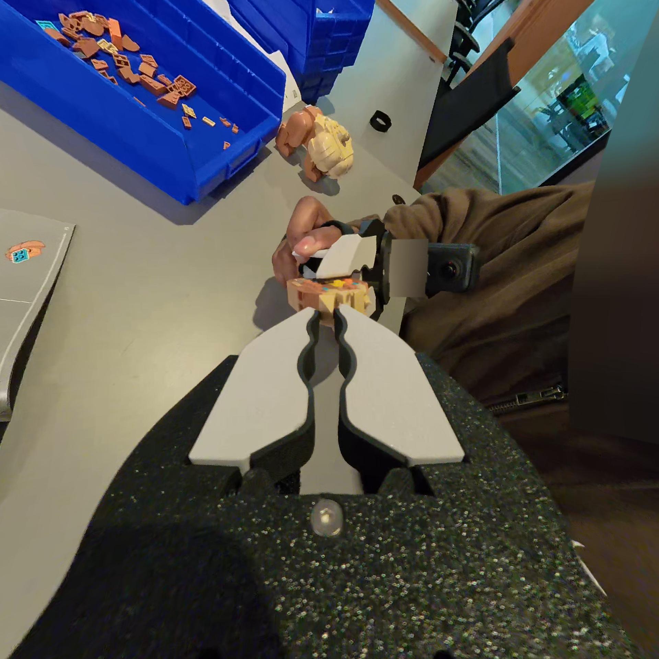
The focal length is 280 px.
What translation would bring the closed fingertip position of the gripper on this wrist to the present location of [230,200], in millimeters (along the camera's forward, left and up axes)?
(234, 135, 167)

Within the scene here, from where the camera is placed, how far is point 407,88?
3.218 ft

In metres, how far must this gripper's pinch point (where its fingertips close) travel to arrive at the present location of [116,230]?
0.291

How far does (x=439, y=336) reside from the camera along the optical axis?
0.358 meters

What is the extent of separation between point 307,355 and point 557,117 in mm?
5912

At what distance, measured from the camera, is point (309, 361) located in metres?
0.102

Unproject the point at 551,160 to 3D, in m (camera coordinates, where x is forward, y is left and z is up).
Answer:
(4.003, -3.213, 2.453)

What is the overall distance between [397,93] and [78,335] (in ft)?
3.719

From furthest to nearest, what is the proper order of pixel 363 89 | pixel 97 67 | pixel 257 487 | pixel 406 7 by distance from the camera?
1. pixel 406 7
2. pixel 363 89
3. pixel 97 67
4. pixel 257 487

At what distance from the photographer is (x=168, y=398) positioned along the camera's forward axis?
263mm

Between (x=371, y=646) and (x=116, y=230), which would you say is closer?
(x=371, y=646)

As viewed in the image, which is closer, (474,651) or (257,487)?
(474,651)

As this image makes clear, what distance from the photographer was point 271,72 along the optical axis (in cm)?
36.9

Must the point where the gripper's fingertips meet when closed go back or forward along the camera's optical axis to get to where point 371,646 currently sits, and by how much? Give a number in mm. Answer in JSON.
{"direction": "back", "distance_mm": 107}

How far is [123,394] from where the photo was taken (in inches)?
9.80

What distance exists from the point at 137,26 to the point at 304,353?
0.565 meters

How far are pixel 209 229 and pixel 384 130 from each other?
27.06 inches

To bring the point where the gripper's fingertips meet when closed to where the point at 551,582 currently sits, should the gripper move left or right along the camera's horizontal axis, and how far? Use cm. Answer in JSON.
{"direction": "right", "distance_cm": 3.7}

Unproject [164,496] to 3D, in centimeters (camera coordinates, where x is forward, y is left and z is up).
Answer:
(5.7, 3.4, -3.4)

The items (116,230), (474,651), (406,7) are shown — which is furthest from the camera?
(406,7)

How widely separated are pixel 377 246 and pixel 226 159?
8.99 inches

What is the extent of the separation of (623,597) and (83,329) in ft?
1.419

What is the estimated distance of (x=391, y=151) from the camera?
0.758 meters

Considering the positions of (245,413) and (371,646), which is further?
(245,413)

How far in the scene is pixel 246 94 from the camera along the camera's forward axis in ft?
1.291

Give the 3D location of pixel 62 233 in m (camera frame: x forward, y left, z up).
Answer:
(0.270, 0.261, 0.093)

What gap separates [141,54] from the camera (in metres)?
0.397
